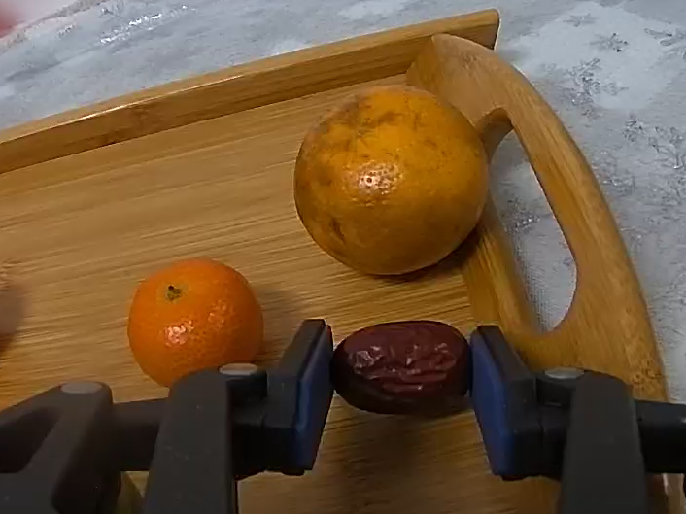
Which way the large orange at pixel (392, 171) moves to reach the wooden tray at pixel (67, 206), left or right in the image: left.
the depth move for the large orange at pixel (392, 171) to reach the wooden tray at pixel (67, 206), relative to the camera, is farther
